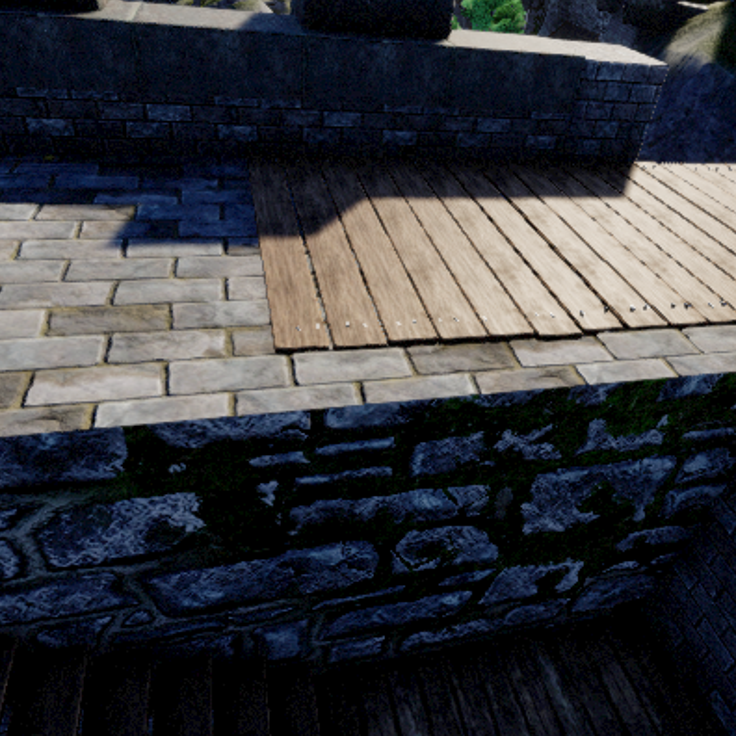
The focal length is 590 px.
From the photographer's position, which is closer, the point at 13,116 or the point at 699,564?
the point at 699,564

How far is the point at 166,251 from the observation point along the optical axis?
4037 mm

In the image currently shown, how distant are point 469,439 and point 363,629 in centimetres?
195

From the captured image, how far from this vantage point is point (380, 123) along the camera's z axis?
18.3 ft

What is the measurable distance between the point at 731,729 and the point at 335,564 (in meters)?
3.37

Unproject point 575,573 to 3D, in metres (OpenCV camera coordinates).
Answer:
(1.63, 1.60, 4.59)

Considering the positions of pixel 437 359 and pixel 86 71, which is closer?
pixel 437 359

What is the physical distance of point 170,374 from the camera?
3.06 meters

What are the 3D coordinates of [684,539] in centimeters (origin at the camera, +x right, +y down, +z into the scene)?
(255, 137, 465)

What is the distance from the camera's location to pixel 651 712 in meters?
4.64

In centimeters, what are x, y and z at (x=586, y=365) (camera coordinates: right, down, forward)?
(128, -2, 339)

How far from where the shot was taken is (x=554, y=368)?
133 inches

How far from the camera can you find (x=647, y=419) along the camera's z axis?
11.6ft

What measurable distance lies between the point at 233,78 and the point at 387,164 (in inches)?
60.1

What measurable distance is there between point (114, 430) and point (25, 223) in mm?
2255

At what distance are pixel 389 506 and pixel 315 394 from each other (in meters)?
0.95

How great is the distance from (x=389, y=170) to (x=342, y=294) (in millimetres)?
2287

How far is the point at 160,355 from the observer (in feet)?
10.5

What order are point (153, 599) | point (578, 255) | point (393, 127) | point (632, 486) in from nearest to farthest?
point (153, 599), point (632, 486), point (578, 255), point (393, 127)

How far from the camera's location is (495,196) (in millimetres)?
5244

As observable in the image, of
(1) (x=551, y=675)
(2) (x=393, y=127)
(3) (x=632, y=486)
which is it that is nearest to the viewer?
(3) (x=632, y=486)

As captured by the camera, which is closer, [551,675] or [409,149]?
[551,675]

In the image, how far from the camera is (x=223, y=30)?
4.88m
